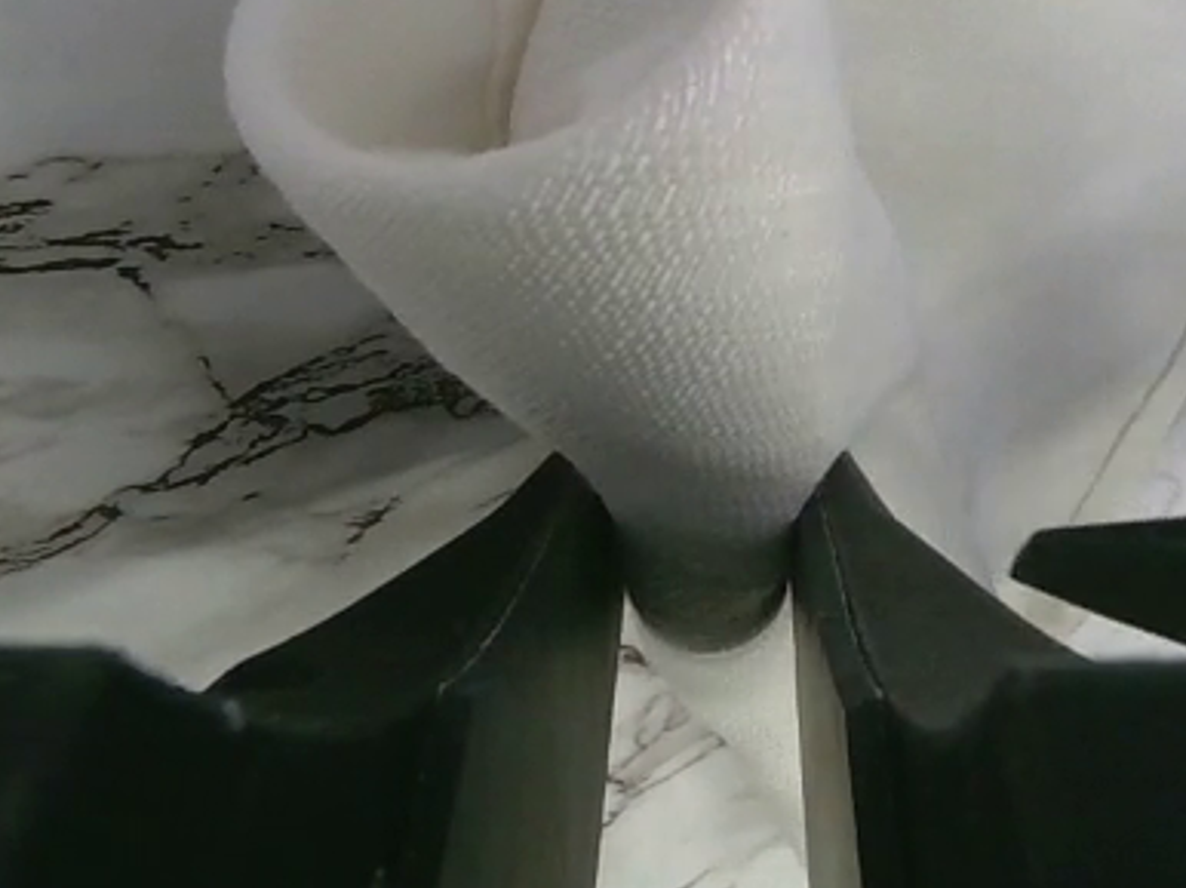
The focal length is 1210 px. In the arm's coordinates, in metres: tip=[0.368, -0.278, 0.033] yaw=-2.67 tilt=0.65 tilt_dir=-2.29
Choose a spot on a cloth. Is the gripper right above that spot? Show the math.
Cloth: pixel (766, 84)
Where the gripper would land: (639, 373)
Error right in the image: about -0.007 m (as if seen from straight overhead; perspective puts the point's pixel right of the landing spot)
Error up in the image: about 0.060 m
Image right, in the arm's axes = (cos(yaw), sin(yaw)) = (cos(-2.67), sin(-2.67)) = (-0.891, -0.454)
Image up, in the arm's axes = (-sin(yaw), cos(yaw)) = (0.454, -0.891)
Move = error right * image right + error up * image up = -0.007 * (-0.891, -0.454) + 0.060 * (0.454, -0.891) = (0.033, -0.050) m
Goal = tip + move = (0.368, -0.278) + (0.033, -0.050) = (0.401, -0.328) m
Distance to move = sqrt(0.033^2 + (-0.050)^2) = 0.060 m
Lined up (within 0.02 m)? 0.060 >= 0.02, so no
